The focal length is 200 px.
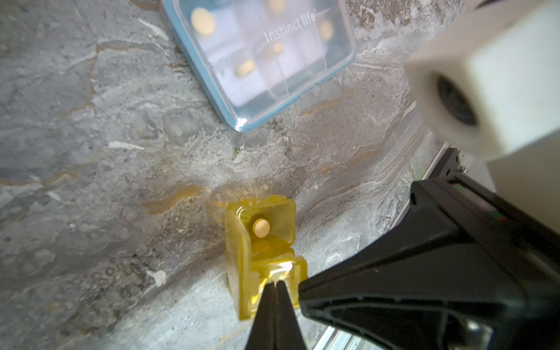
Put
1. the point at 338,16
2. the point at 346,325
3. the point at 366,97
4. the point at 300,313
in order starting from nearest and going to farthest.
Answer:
the point at 346,325 < the point at 338,16 < the point at 300,313 < the point at 366,97

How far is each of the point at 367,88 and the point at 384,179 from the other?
0.090 meters

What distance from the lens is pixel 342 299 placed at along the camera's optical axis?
0.098m

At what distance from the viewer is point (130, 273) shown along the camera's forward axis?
9.7 centimetres

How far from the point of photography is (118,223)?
93 millimetres

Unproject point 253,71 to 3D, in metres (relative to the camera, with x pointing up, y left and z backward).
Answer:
(0.052, 0.011, -0.102)

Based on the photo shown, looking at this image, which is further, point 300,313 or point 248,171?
point 300,313

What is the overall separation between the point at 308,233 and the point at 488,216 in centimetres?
10.2

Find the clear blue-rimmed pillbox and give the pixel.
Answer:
(266,60)

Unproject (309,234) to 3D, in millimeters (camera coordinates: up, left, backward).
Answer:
(-42, -27, -158)

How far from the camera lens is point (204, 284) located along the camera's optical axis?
0.384 feet

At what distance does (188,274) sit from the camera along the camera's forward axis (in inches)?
4.40

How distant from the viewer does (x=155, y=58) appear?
9.6 centimetres

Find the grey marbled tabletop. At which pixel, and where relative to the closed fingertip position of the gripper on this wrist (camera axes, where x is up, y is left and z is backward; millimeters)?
(91, 151), offset (62, 81, 9)

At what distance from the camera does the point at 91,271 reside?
89 mm

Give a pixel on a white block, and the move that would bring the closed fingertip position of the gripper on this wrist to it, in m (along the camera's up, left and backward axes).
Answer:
[499, 76], offset (0.073, -0.053, 0.049)

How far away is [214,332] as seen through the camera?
123mm

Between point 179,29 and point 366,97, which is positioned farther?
point 366,97

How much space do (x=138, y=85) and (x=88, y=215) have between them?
60 mm

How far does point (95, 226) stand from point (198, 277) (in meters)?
0.056
